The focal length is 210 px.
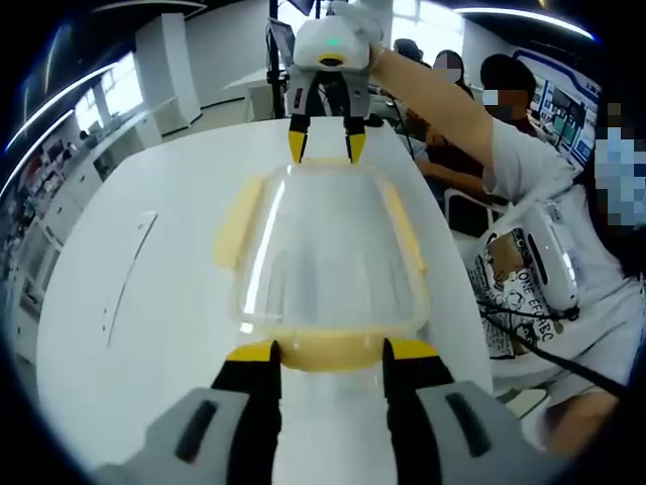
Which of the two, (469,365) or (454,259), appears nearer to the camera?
(469,365)

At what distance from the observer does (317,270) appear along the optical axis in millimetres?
221

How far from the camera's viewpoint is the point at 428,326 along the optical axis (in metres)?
0.221

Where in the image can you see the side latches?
(235, 227)

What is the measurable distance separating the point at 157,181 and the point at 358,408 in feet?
2.170

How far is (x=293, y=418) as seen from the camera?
0.160m

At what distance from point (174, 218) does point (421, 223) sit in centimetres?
45.3

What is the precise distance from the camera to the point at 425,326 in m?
0.221

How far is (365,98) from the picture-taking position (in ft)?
0.699

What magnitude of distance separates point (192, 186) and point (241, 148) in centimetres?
17.4

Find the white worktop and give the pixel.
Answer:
[141,303]

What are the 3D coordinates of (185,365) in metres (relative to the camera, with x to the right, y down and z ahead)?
(-0.175, 0.150, 0.184)

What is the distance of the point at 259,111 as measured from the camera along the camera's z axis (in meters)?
2.045

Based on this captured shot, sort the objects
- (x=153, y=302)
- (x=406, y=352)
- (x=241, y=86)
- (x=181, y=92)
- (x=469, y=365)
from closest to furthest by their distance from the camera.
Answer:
1. (x=406, y=352)
2. (x=469, y=365)
3. (x=153, y=302)
4. (x=241, y=86)
5. (x=181, y=92)

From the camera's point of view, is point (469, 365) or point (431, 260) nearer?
point (469, 365)

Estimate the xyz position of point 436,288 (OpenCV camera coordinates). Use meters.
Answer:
(0.142, 0.061, 0.251)

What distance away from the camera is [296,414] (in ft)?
0.535

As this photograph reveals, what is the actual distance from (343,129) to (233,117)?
11.017 feet

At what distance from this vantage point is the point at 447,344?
20.5cm
